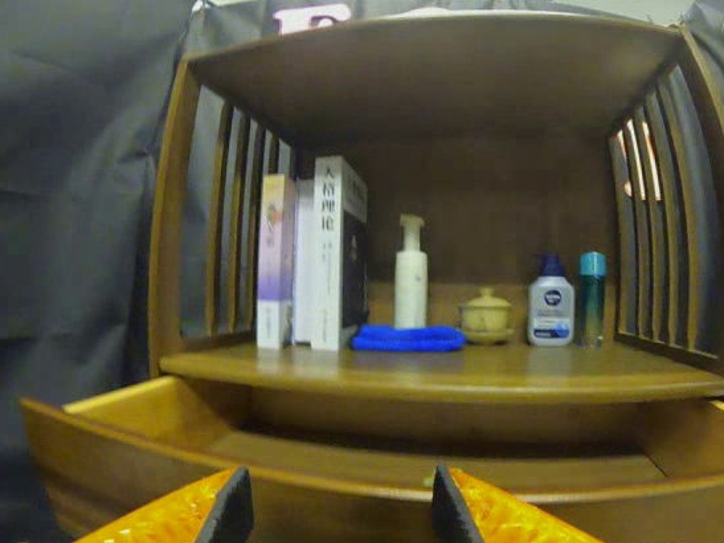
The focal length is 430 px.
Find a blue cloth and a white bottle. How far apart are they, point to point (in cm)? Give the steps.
Blue cloth: pixel (408, 337), depth: about 52.7 cm
White bottle: pixel (551, 302), depth: about 54.6 cm
Gap in the image plane: about 20.5 cm
Depth gap = 54.6 - 52.7 = 1.9 cm
Distance = sqrt(gap in the image plane^2 + depth gap^2) = sqrt(20.5^2 + 1.9^2) = 20.6 cm
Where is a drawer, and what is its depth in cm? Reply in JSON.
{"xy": [416, 513], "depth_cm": 15.8}
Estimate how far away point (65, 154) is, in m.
0.828
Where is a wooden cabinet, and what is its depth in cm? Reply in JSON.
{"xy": [446, 74], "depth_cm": 45.4}
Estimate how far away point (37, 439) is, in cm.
23.5
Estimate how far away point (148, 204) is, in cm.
101.4
